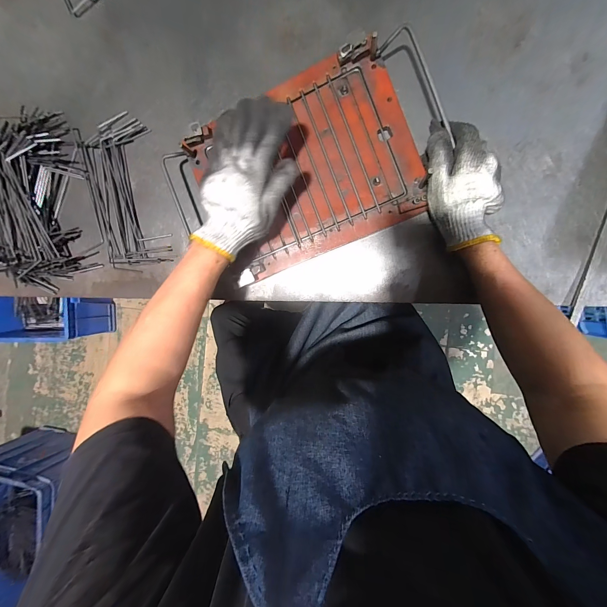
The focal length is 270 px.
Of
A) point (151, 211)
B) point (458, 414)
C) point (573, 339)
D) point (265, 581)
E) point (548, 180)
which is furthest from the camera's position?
point (151, 211)

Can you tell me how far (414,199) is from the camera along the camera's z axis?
1.151 ft

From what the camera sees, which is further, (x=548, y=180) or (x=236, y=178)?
(x=548, y=180)

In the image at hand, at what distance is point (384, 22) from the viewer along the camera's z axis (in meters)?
0.365

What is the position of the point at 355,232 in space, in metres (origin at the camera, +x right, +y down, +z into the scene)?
(0.074, -0.100, 0.381)

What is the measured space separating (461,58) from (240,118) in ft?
0.991

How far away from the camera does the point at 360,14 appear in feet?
1.209

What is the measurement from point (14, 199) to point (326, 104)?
0.520 m

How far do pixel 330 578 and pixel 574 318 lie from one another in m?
0.403

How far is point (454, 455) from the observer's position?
203 mm

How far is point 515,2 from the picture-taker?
1.116 ft

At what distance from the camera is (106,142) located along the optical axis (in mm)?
438

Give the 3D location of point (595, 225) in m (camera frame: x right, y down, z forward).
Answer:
(0.363, -0.097, 0.337)

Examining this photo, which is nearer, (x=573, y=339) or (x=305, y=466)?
(x=305, y=466)

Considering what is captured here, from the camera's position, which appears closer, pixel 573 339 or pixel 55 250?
pixel 573 339

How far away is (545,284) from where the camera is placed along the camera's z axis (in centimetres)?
35.3

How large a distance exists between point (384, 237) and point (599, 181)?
26.2 cm

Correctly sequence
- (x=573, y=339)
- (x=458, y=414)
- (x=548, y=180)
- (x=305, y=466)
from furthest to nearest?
(x=548, y=180)
(x=573, y=339)
(x=458, y=414)
(x=305, y=466)

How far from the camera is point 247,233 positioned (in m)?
0.333

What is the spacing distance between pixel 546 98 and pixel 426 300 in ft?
0.944

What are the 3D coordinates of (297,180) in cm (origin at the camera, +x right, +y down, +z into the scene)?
(-0.9, -17.6, 38.6)

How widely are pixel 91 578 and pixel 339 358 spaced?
0.353 meters

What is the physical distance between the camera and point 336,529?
0.553ft
